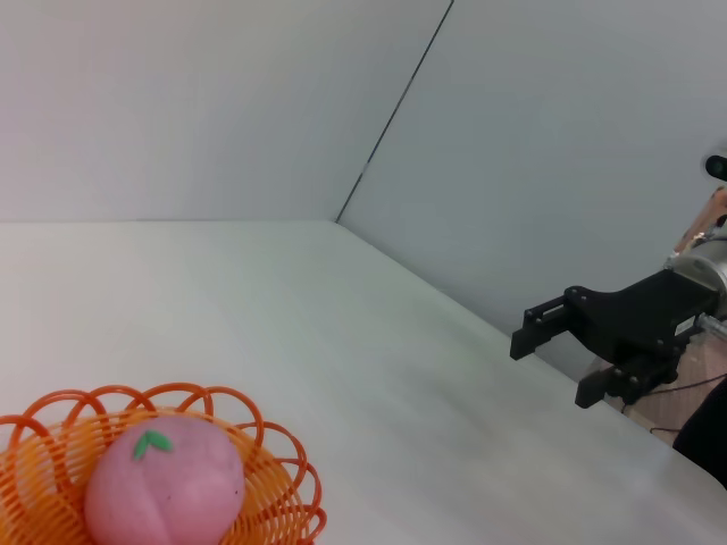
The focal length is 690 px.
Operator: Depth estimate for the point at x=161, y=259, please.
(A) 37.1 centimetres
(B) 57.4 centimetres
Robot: (B) 57.4 centimetres
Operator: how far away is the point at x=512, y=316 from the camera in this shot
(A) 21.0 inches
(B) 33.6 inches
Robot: (B) 33.6 inches
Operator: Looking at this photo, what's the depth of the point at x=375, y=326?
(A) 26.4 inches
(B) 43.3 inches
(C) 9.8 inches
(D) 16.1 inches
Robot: (A) 26.4 inches
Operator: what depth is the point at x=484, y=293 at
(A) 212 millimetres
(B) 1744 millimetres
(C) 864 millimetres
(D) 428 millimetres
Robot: (C) 864 millimetres
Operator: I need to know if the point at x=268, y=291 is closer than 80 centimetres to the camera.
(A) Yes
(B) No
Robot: (A) Yes
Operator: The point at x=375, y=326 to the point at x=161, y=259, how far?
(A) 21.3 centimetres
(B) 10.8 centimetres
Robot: (A) 21.3 centimetres
